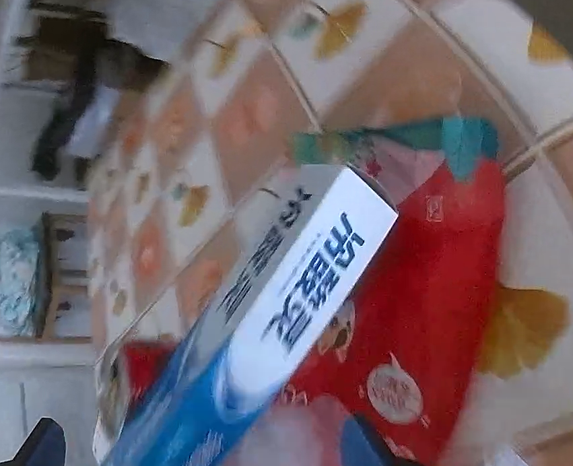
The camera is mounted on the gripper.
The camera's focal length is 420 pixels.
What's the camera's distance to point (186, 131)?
roughly 39.0 cm

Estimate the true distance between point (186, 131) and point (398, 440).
roughly 32.8 cm

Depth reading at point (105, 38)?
roughly 120.1 cm

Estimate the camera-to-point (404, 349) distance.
roughly 17.5 cm

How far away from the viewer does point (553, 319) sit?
roughly 13.1 cm

